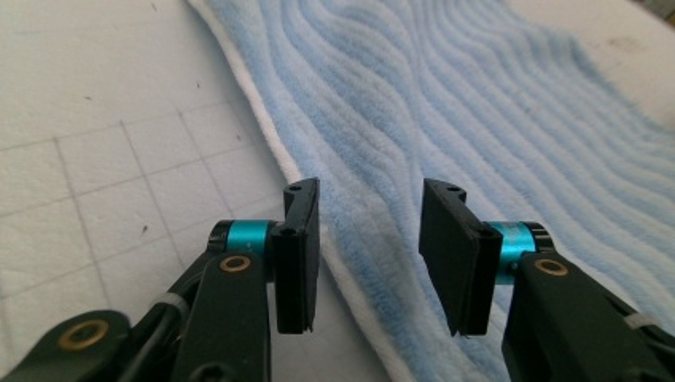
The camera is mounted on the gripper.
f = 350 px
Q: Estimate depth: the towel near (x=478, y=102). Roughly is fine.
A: Around 0.19 m.
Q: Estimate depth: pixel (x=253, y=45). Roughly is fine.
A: Around 0.15 m.
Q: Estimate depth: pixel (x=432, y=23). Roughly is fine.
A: Around 0.22 m.
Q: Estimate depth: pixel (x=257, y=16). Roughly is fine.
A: Around 0.16 m.
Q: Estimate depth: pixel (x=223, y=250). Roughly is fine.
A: Around 0.08 m.
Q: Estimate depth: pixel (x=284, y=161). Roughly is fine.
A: Around 0.12 m.
